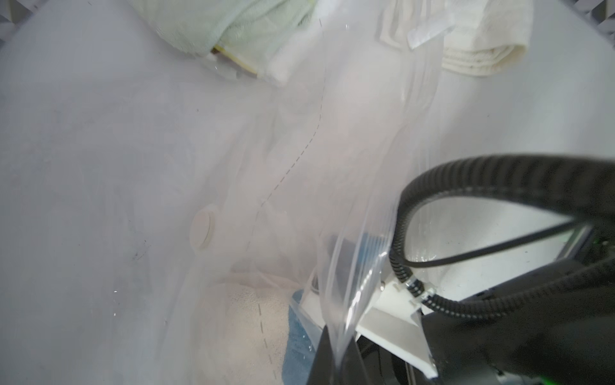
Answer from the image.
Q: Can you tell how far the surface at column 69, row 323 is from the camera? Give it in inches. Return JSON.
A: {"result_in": 9.9}
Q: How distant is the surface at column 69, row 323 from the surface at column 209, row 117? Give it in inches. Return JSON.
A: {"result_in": 11.0}
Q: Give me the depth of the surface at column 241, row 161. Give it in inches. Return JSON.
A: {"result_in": 10.3}
